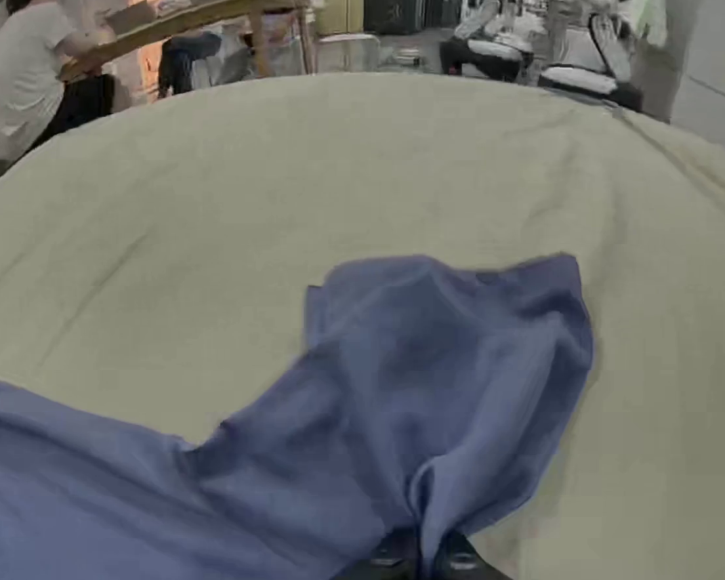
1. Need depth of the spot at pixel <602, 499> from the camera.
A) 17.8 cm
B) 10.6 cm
B) 10.6 cm
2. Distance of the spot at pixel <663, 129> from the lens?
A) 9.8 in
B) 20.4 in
B) 20.4 in
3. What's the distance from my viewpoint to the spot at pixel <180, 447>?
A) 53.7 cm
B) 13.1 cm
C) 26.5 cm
B) 13.1 cm
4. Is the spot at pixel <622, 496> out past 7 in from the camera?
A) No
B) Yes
A) No
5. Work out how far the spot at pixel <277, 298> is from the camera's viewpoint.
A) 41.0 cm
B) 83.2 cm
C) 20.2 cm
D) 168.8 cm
C) 20.2 cm
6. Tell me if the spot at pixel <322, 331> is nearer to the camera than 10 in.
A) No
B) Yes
B) Yes
